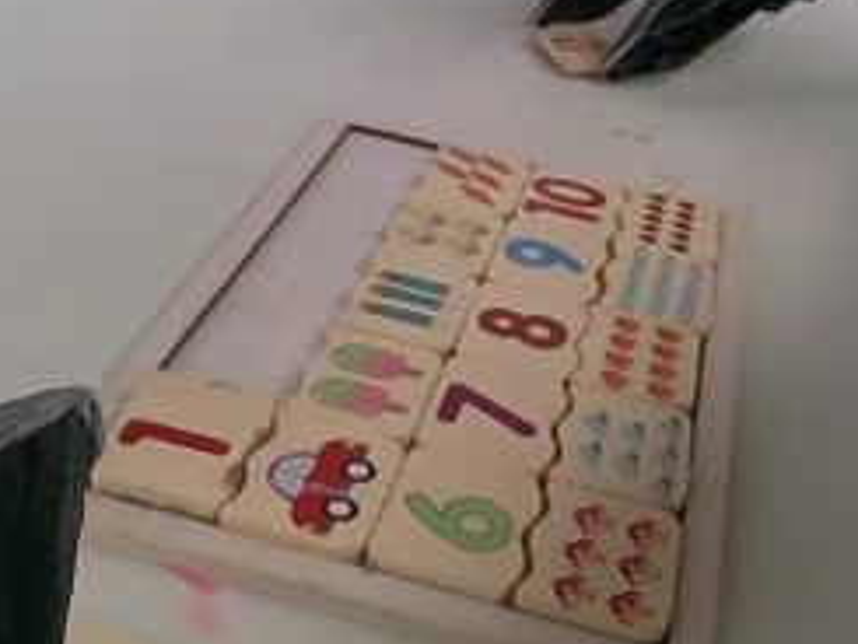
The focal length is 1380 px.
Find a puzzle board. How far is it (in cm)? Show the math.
Location: (425, 407)
Opposite edges: (167, 302), (726, 462)
Size in pixels = √((726 − 167)² + (462 − 302)²) = 581 px
True size ≈ 12.8 cm
Distance = focal length × true size / size in pixels = 1380 × 12.8 / 581 = 30.4 cm
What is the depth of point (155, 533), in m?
0.25
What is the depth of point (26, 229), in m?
0.33
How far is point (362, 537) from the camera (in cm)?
25.2
